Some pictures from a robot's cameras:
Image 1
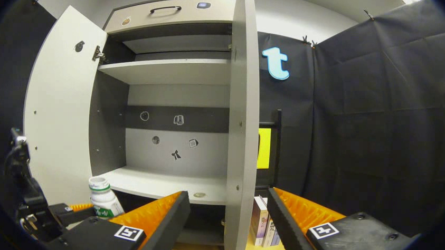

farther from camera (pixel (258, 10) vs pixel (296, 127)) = Pixel (258, 10)
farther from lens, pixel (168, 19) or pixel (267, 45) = Pixel (267, 45)
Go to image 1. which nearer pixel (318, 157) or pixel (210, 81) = Pixel (210, 81)
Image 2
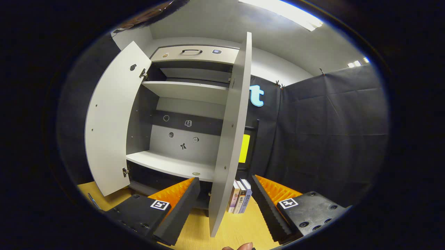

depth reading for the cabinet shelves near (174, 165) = 51.9 cm
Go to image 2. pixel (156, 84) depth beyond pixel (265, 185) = 35.2 cm
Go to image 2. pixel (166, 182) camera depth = 63.5 cm
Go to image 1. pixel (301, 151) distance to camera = 105.9 cm
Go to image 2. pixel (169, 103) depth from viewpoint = 71.4 cm
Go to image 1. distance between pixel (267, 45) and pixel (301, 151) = 89.7 cm
